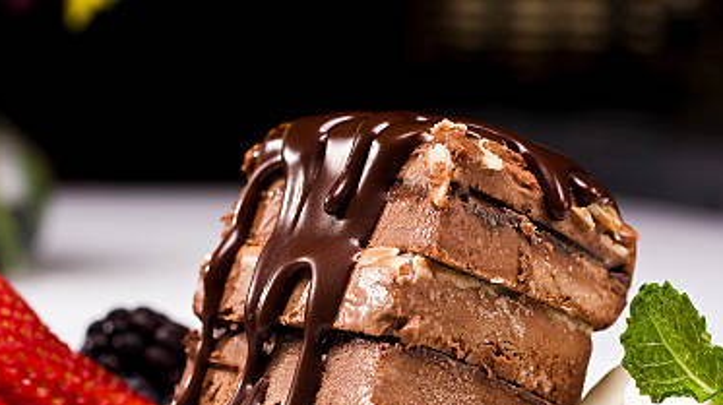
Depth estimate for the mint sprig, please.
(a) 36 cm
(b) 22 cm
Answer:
a
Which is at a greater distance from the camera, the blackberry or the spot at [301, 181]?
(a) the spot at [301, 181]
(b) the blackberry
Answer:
b
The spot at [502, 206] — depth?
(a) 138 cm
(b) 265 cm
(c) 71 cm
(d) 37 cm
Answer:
d
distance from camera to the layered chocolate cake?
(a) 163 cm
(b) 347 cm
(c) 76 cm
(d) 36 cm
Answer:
d
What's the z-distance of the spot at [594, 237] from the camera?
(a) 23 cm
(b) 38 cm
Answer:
b
